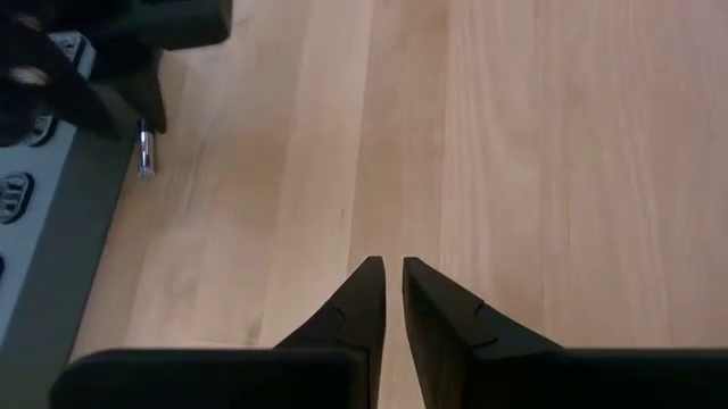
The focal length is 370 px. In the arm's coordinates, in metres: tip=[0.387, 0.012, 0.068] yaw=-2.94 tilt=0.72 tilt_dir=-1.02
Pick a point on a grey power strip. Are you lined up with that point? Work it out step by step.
Grey power strip: at (51, 240)
Spot straight below the gripper: (433, 293)
Error right in the image ≈ -0.218 m
Error up in the image ≈ 0.034 m
Image right, in the arm's axes = (cos(yaw), sin(yaw)) = (cos(-2.94), sin(-2.94)) = (-0.980, -0.200)
Image up, in the arm's axes = (-sin(yaw), cos(yaw)) = (0.200, -0.980)
Move = error right × image right + error up × image up = -0.218 × (-0.980, -0.200) + 0.034 × (0.200, -0.980) = (0.220, 0.010) m
Target = tip + move = (0.387, 0.012) + (0.220, 0.010) = (0.607, 0.022) m
Length of the move = √(0.220² + 0.010²) = 0.220 m
Lined up (within 0.02 m)? 0.220 ≥ 0.02, so no
